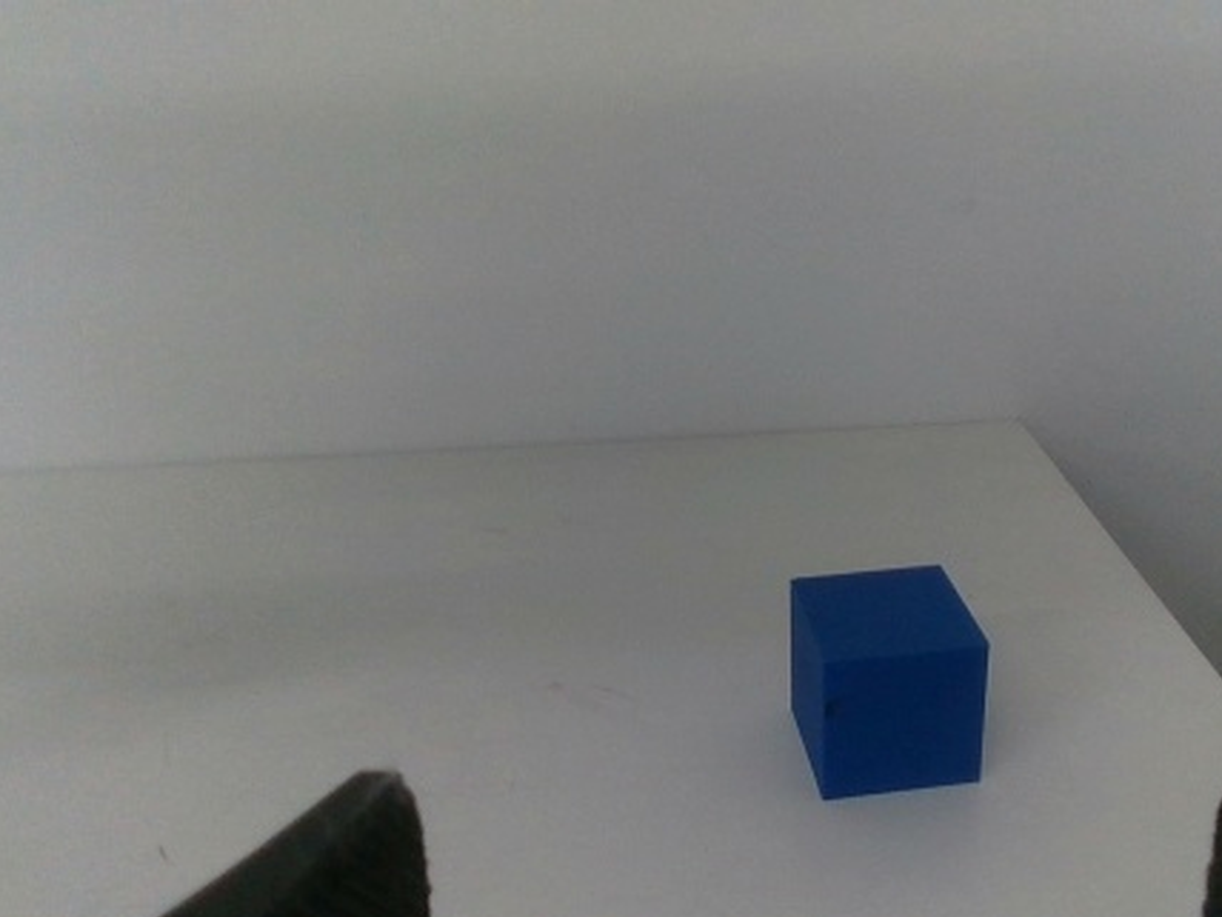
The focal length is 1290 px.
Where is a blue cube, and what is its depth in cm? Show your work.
Position in the image: (889, 644)
Opposite edges: (879, 573), (900, 789)
Size in pixels = √((900 - 879)² + (789 - 573)²) = 217 px
Physical size ≈ 6.8 cm
Depth = focal length · physical size / size in pixels = 1290 · 6.8 / 217 = 40.4 cm
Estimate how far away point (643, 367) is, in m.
0.648
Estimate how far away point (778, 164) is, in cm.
61.1
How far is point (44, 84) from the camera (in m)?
0.563
